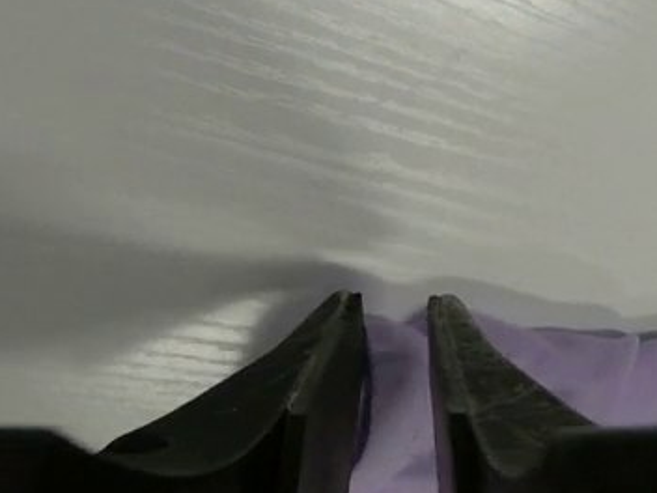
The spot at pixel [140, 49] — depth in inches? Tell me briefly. Its depth is about 5.0 inches.
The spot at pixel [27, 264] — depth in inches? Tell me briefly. The depth is 5.3 inches.
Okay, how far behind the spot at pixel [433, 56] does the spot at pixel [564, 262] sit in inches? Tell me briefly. It's 1.3 inches deeper.
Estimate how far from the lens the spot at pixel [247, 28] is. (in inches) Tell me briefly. It's about 5.2 inches away.
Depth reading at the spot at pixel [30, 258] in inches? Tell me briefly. Around 5.3 inches.
